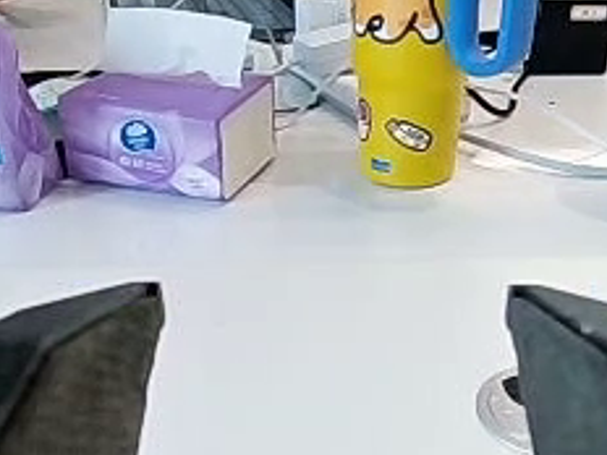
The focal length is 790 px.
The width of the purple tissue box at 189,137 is 6.6 cm.
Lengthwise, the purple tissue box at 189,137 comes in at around 12.6 cm.
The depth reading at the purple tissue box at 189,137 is 45.3 cm.
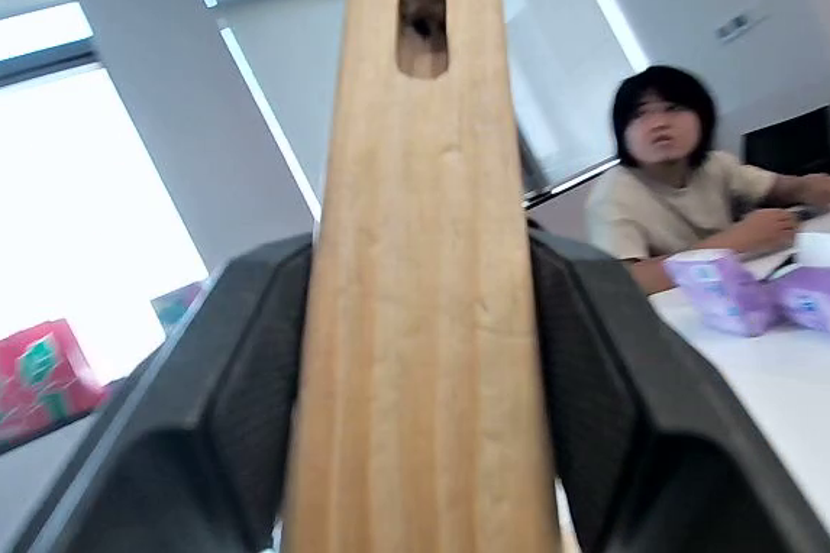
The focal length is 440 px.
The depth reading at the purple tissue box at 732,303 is 60.7 cm.
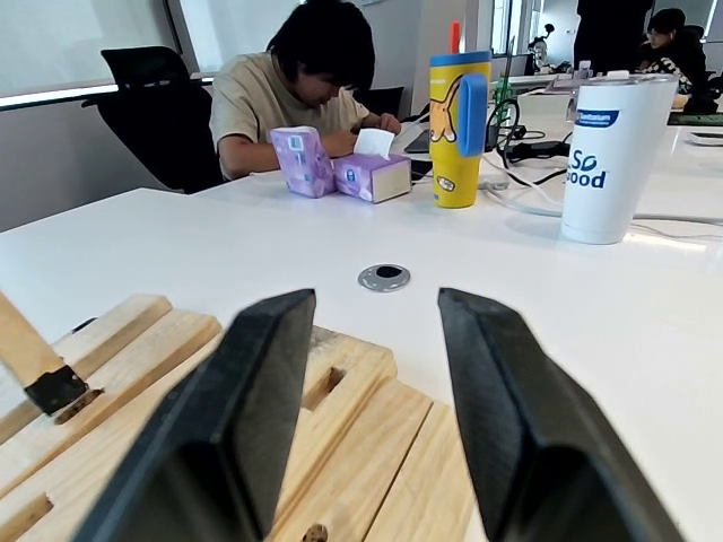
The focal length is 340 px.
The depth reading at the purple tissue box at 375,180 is 58.7 cm.
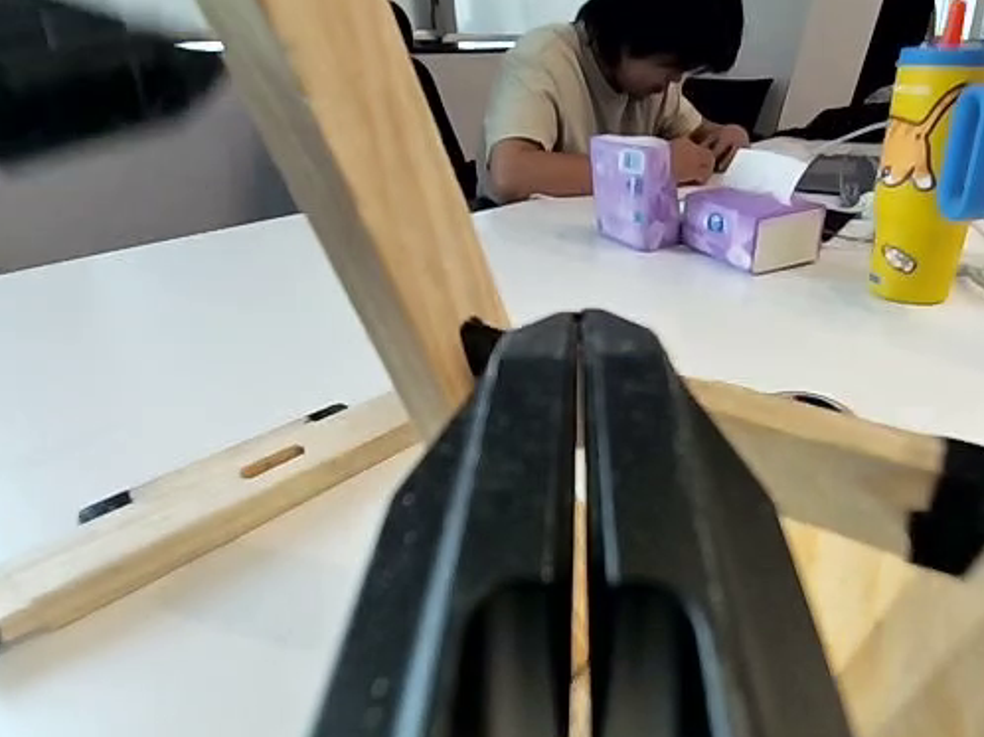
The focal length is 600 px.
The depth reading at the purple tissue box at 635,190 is 66.8 cm.
